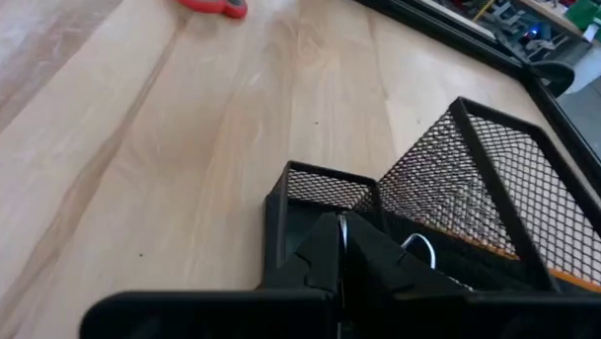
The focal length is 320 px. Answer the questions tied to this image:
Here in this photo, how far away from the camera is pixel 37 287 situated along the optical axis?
123 mm

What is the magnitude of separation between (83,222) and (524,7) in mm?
2424

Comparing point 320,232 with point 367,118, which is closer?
point 320,232

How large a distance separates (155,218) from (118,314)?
5.19 inches

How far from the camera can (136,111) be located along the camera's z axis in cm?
18.9

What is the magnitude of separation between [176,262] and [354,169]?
0.137 metres

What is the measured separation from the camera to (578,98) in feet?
12.110

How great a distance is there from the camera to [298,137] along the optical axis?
23.0cm

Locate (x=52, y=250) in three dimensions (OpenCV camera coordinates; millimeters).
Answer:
(-102, 33, 132)

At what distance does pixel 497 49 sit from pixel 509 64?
42 mm

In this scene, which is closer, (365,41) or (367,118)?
(367,118)

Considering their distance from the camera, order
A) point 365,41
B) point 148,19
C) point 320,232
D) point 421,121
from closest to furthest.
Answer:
point 320,232, point 148,19, point 421,121, point 365,41

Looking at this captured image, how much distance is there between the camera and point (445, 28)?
0.469 meters

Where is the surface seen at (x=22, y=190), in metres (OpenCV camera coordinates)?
(-0.122, 0.009, 0.141)

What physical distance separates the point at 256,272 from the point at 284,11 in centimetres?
28.0

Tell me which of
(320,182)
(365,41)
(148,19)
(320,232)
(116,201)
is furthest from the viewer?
(365,41)

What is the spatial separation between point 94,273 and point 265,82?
0.174 metres

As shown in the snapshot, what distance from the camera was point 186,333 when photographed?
0.115 feet

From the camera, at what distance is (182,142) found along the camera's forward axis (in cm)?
18.8

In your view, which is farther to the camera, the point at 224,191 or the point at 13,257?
the point at 224,191

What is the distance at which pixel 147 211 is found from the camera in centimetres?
15.6

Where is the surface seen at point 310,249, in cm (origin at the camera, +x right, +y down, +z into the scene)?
(0.2, 1.9, 7.6)

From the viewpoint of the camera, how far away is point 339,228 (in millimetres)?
90
